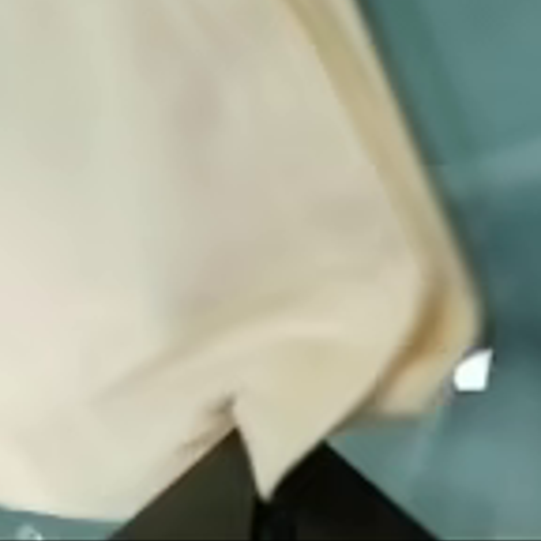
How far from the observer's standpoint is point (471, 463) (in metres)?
0.16

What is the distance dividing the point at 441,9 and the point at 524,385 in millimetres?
65

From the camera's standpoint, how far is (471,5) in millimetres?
111

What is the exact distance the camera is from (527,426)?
150mm

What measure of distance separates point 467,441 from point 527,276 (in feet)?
0.14

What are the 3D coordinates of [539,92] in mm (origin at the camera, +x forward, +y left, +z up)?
(113, -35, 23)

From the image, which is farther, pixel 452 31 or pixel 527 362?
pixel 527 362

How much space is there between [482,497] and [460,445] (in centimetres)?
1.4

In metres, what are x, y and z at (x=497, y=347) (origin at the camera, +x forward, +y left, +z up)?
(0.143, -0.038, -0.013)

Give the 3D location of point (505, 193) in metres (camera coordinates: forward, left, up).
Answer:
(0.125, -0.034, 0.011)

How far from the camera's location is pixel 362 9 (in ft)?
0.40

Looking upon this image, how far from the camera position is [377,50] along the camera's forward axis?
0.404 feet

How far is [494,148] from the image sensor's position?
0.400ft

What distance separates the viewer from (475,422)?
15.7 centimetres

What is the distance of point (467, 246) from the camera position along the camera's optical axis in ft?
0.44

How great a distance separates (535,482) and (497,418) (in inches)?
0.61

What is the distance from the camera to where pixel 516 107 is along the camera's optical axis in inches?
4.57

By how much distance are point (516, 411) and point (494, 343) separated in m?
0.01

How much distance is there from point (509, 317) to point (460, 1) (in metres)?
0.05
